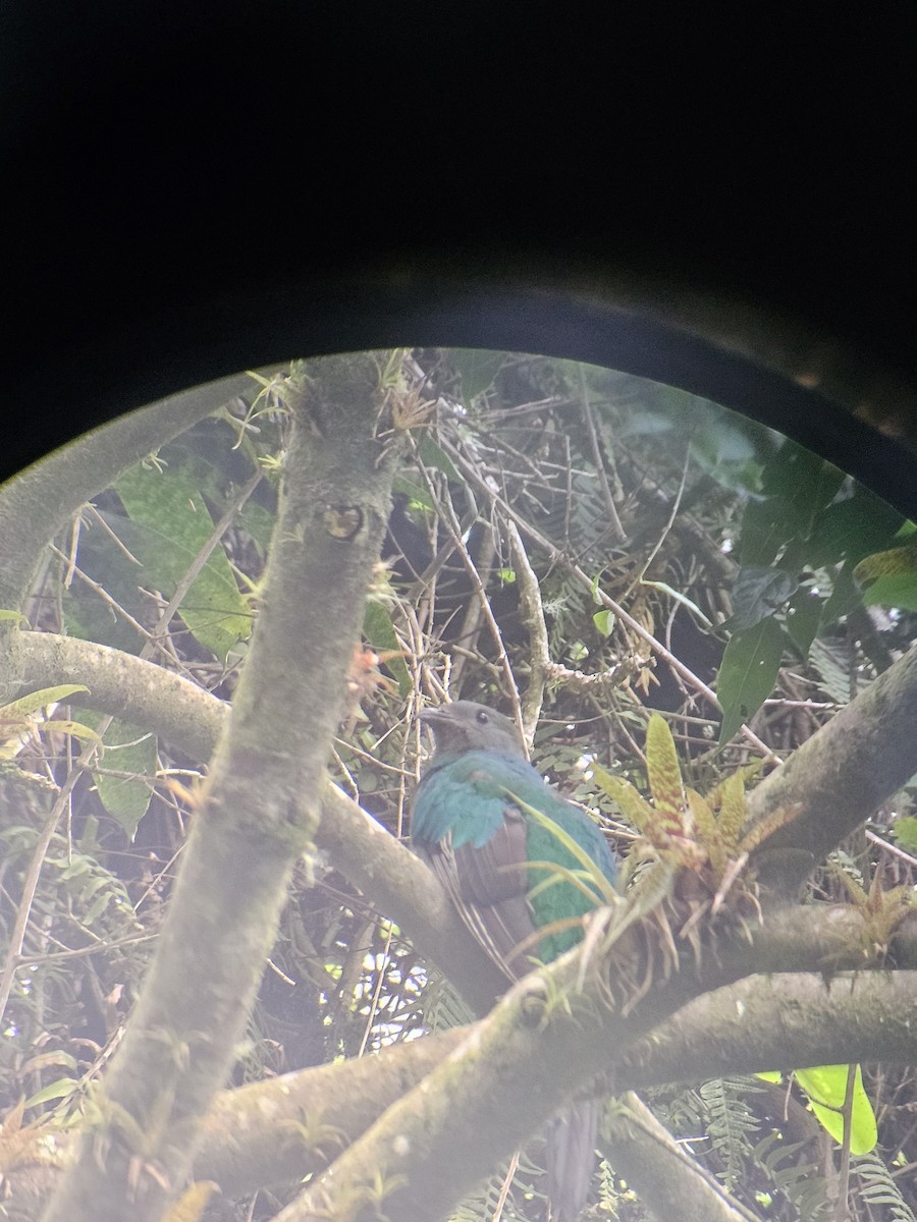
### Report the depth value at the thin twig at (x=606, y=600).
90.9 centimeters.

### Estimate the camera's range to the thick tree branch at (x=337, y=812).
90.4 centimeters.

### In the real world, how wide is the thin twig at (x=606, y=600)?
0.7 centimeters.

